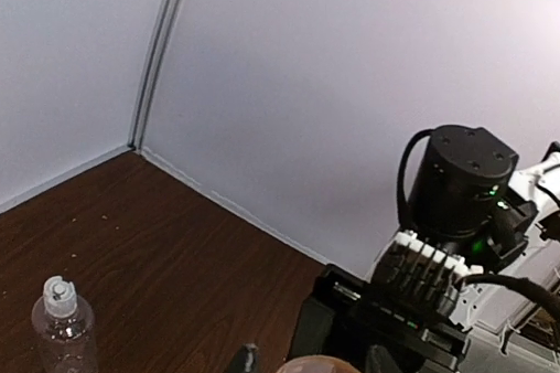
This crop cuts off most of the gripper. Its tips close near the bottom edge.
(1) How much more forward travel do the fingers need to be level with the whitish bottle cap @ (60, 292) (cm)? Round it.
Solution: 14
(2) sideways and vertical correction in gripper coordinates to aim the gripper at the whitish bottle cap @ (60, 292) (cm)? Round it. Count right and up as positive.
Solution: -23, -12
